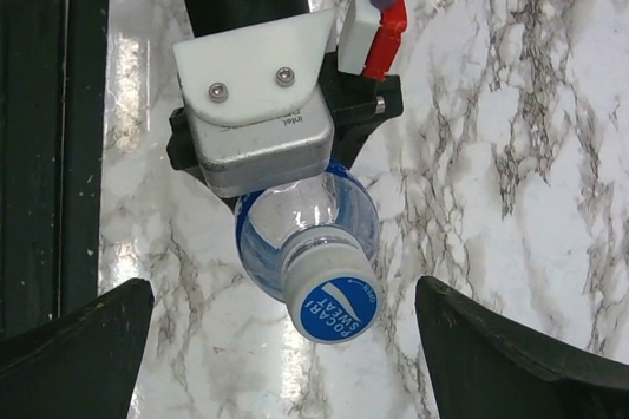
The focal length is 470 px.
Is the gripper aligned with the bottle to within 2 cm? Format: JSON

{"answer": true}

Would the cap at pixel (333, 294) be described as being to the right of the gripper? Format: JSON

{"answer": true}

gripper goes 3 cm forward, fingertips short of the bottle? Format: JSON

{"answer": false}

